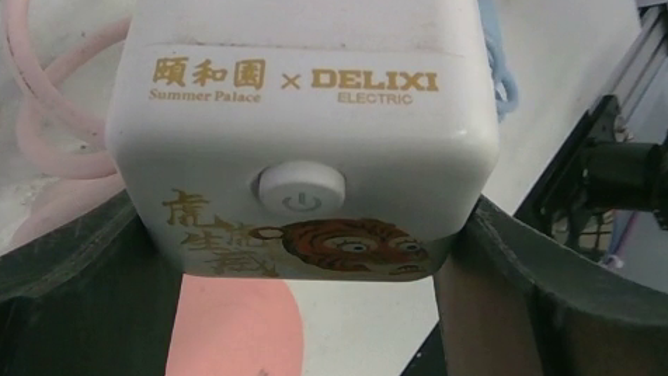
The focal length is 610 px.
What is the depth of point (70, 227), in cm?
10.0
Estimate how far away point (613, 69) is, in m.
0.64
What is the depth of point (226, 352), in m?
0.26
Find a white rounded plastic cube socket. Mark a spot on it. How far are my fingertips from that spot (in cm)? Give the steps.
Where the fingertips would meet: pixel (308, 176), depth ≈ 14.9 cm
White rounded plastic cube socket: pixel (305, 68), depth ≈ 8.5 cm
Ahead = object depth − fingertip depth = 8.5 − 14.9 = -6.4 cm
Right of the fingertips ≈ 0.2 cm
Down from the fingertips ≈ -2.2 cm
Total distance = √(ahead² + right² + down²) = √((-6.4)² + 0.2² + (-2.2)²) = 6.8 cm
